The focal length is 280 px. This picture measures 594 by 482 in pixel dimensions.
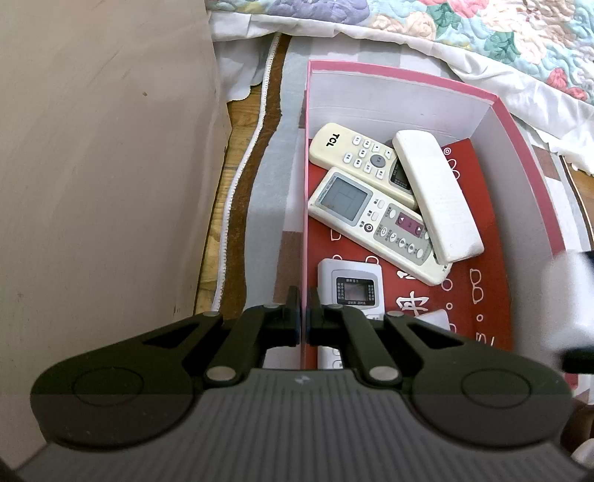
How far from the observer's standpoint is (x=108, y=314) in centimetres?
11.1

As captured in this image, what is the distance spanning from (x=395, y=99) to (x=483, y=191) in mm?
130

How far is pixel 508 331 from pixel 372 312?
0.131 metres

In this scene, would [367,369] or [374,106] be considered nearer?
[367,369]

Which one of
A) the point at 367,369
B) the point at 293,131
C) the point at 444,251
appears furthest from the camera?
the point at 293,131

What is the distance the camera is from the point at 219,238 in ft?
0.849

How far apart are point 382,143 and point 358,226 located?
0.381ft

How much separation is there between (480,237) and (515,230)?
3.7 centimetres

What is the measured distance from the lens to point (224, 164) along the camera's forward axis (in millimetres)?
296

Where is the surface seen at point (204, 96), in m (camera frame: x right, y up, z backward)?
(-0.085, 0.118, -0.217)

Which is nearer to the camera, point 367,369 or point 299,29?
point 367,369

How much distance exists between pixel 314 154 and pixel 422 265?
14.2 cm

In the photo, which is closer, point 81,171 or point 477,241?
point 81,171

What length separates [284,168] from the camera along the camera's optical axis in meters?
0.284

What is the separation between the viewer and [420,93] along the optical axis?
0.749ft

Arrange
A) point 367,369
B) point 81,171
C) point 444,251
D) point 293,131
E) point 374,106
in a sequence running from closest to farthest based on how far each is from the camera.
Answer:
point 367,369 → point 81,171 → point 444,251 → point 374,106 → point 293,131

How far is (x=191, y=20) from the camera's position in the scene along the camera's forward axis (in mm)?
154

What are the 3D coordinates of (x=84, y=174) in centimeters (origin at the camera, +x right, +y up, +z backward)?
(-9.2, 2.4, -9.1)

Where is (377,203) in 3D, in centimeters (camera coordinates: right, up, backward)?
(6.9, 2.3, -24.0)

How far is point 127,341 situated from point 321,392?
5.9cm

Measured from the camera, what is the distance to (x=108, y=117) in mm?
100

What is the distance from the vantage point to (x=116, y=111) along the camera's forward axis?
10.5 centimetres

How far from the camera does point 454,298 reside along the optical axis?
8.55 inches
